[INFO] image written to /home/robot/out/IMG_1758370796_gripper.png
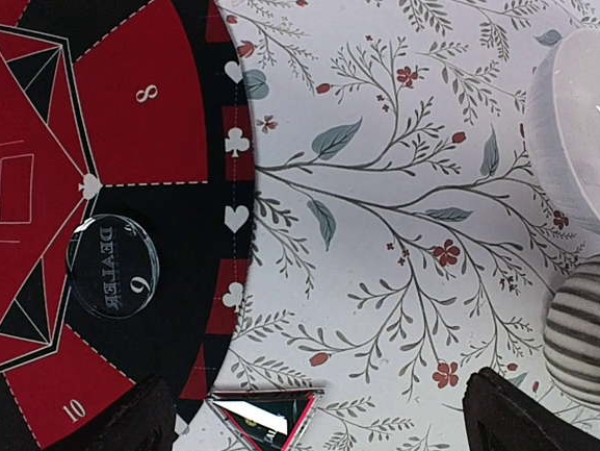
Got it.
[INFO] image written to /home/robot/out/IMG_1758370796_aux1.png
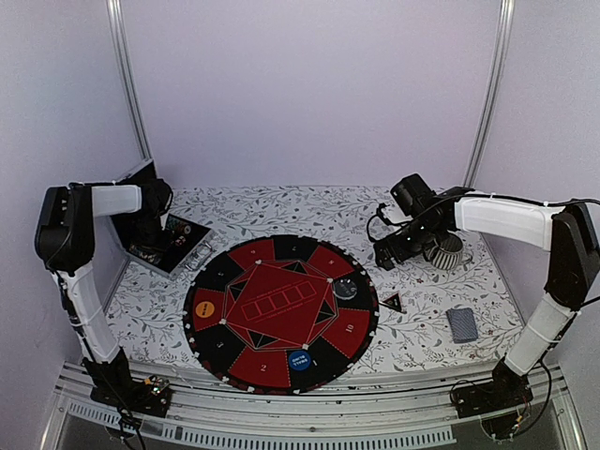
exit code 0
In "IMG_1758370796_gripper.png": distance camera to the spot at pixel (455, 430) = 19 centimeters
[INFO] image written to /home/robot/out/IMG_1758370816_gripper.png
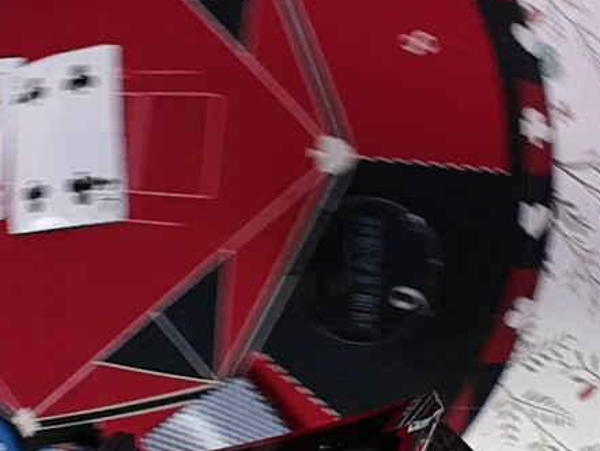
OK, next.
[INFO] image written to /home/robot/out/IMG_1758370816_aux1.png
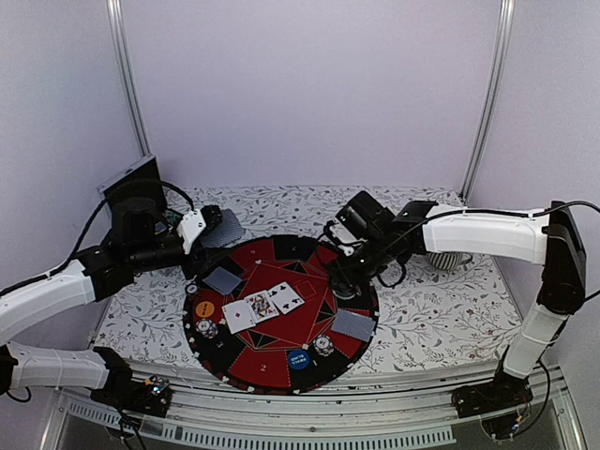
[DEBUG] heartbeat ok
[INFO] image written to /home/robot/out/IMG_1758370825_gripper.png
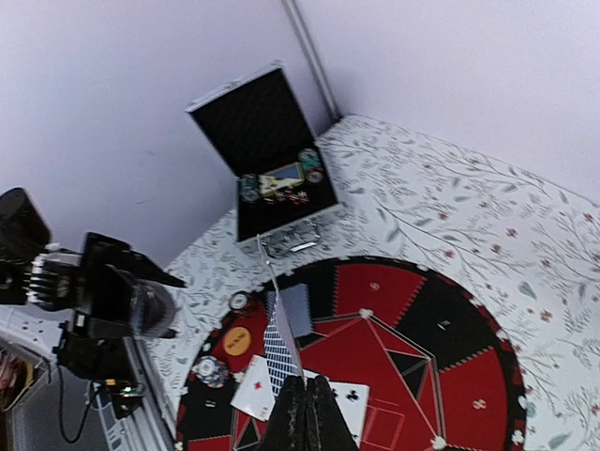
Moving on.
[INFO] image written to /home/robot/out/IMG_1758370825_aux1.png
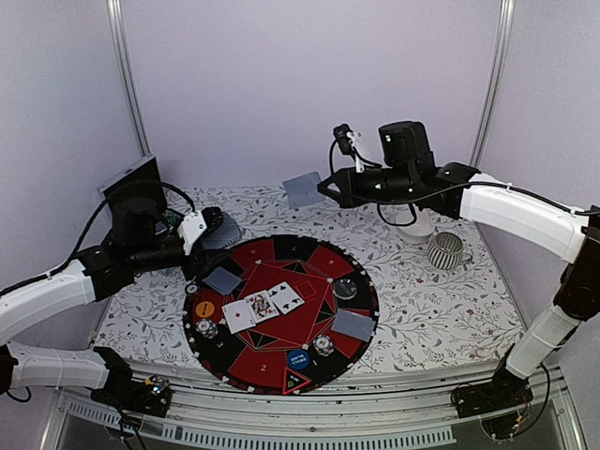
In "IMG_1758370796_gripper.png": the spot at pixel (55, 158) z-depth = 19 centimeters
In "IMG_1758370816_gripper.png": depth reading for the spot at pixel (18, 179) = 20 centimeters
